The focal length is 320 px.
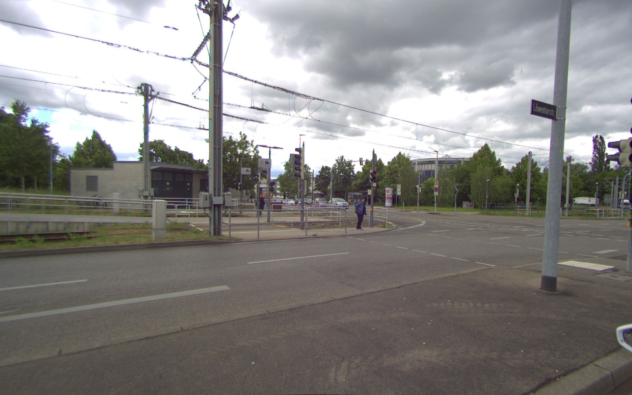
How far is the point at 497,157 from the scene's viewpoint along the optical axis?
65.6m

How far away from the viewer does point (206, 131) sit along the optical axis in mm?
10983

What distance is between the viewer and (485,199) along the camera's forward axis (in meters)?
55.7

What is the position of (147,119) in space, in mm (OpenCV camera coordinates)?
(-10999, -4962, 20890)

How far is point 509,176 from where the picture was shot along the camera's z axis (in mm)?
69637

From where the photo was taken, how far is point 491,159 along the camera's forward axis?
65.0m

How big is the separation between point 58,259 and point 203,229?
6.26 m

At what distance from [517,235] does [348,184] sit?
62.8m

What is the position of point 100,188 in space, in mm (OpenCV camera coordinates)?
(-18771, -950, 27961)

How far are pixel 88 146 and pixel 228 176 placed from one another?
22.6m

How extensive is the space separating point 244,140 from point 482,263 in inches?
1147

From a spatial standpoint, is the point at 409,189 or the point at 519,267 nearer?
the point at 519,267

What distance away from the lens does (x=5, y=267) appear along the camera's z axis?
627cm

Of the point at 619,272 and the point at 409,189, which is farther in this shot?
the point at 409,189

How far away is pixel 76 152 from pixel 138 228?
36222 millimetres

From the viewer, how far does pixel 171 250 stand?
839cm

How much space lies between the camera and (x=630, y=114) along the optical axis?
280 inches

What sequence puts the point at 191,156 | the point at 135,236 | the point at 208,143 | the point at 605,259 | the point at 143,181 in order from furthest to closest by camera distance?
the point at 191,156 > the point at 143,181 > the point at 208,143 > the point at 135,236 > the point at 605,259

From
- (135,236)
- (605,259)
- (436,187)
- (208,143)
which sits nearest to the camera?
(605,259)

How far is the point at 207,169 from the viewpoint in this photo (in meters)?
11.1

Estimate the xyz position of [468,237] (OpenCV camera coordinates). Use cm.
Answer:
(573, 139, 1238)

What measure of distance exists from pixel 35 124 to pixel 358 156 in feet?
104

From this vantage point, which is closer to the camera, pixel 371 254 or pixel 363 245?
pixel 371 254
